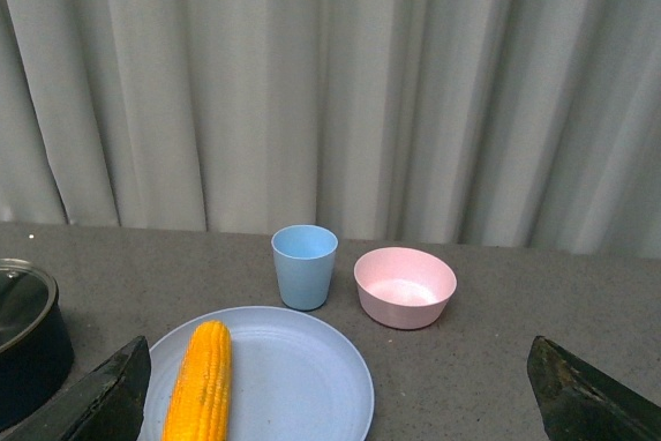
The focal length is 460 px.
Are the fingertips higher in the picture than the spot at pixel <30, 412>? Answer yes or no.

Yes.

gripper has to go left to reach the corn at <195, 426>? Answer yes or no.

Yes.

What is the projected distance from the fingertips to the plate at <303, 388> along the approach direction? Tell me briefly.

242 mm more.

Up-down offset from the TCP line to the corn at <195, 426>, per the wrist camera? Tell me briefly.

Nudge it 234 mm down.

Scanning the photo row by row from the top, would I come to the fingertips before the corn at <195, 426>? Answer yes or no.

Yes.

